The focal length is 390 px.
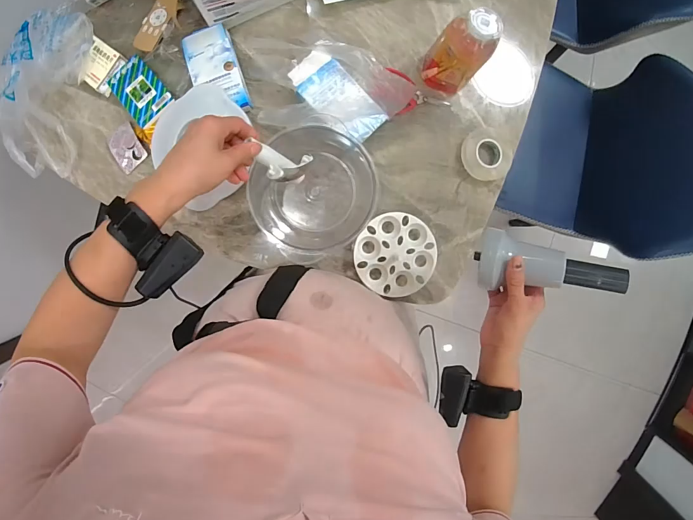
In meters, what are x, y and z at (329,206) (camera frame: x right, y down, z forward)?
(-0.025, -0.078, 0.563)

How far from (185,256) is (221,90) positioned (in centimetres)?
28.3

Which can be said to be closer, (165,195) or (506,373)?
(165,195)

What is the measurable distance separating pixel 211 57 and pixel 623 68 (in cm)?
157.3

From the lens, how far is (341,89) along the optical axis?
0.505 meters

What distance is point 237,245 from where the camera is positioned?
55.7cm

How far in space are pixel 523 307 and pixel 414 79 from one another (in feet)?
1.198

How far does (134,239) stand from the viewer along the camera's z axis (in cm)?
31.1

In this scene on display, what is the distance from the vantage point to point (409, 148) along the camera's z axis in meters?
0.553

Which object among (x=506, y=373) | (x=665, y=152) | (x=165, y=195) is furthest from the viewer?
(x=665, y=152)

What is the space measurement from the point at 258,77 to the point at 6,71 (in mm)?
404

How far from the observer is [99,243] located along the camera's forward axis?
29.3 centimetres

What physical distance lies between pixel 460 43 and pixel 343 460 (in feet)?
1.464

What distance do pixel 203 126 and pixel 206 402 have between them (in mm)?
244

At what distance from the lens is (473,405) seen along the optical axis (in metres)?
0.410

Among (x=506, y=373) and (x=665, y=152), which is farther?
(x=665, y=152)

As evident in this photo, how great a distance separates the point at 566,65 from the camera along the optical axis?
129.3cm

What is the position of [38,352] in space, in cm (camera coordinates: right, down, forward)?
(-27.4, 8.6, 26.4)

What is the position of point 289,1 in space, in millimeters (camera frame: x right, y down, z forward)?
(-79, -402, 506)

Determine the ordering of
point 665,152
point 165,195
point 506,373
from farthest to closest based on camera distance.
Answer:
point 665,152 → point 506,373 → point 165,195

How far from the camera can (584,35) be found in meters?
0.802

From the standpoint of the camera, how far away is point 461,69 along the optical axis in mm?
443
